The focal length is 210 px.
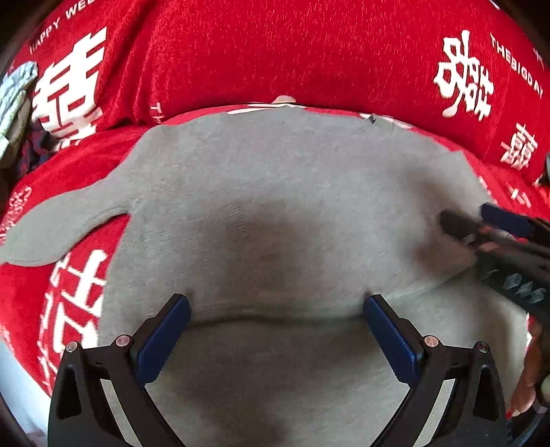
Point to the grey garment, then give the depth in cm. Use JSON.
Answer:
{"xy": [292, 206], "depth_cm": 16.1}

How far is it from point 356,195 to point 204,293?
0.141 metres

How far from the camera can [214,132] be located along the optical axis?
22.6cm

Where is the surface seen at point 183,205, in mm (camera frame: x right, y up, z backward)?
(-75, 23, -159)

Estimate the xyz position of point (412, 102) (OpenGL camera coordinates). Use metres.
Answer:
(0.235, 0.227, -0.258)

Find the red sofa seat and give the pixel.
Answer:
(86, 162)

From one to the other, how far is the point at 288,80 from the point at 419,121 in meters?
0.252

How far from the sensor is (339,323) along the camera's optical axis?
0.372 feet

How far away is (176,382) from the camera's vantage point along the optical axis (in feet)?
0.296

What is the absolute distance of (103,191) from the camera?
0.178 m

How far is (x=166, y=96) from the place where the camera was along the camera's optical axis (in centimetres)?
28.5

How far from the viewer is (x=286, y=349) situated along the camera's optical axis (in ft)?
0.346

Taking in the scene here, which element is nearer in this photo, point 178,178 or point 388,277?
point 388,277

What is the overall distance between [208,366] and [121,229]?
0.139 meters

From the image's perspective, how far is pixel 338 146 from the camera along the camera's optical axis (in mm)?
216

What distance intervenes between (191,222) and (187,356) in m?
0.095

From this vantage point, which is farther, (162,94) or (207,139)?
(162,94)

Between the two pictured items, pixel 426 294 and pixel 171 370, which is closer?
pixel 171 370

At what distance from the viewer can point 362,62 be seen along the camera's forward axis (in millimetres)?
220
